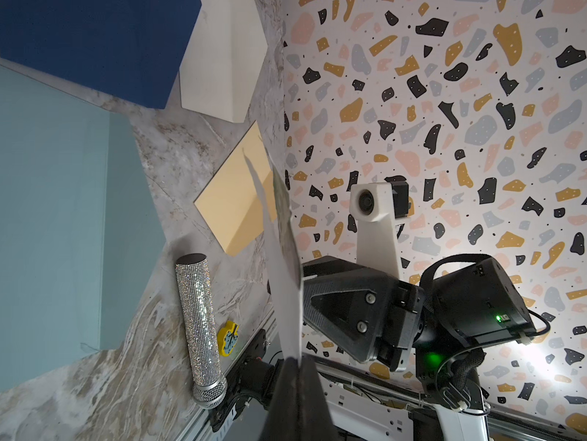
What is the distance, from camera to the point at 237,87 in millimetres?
413

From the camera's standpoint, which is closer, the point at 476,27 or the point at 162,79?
the point at 162,79

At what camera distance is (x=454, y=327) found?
0.219 metres

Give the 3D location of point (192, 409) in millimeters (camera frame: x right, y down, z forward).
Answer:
(-162, 284, 390)

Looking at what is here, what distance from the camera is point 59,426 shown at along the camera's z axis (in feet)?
0.731

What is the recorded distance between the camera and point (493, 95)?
0.506 metres

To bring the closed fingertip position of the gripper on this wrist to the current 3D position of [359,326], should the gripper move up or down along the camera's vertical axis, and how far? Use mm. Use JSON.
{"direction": "down", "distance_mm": 20}

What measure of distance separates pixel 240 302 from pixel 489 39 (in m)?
0.690

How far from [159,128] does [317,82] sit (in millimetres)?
436

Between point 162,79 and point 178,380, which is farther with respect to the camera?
point 178,380

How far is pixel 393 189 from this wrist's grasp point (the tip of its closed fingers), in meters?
0.160

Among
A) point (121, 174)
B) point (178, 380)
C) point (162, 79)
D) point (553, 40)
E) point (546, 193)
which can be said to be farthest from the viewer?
point (546, 193)

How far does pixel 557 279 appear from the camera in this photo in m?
0.551

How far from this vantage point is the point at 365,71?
1.868 feet

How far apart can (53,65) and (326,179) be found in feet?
1.767

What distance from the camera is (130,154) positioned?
0.262 m

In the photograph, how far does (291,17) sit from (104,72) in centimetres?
50.0

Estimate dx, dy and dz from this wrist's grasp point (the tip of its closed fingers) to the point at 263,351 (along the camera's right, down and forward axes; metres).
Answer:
(-0.076, 0.243, 0.497)

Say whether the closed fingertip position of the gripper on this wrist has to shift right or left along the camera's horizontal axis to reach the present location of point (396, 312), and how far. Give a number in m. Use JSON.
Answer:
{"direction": "right", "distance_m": 0.075}

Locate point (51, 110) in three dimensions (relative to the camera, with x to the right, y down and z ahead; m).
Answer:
(-0.189, -0.080, 0.202)

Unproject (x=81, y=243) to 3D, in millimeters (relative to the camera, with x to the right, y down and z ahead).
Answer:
(-191, 20, 228)

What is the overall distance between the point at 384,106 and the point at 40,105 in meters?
0.578

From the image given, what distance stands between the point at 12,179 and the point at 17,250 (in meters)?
0.048

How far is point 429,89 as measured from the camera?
539mm

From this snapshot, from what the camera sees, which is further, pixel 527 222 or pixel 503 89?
pixel 527 222

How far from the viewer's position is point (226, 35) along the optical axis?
1.237 feet

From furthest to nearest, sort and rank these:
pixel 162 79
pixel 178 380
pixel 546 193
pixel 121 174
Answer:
pixel 546 193
pixel 178 380
pixel 162 79
pixel 121 174
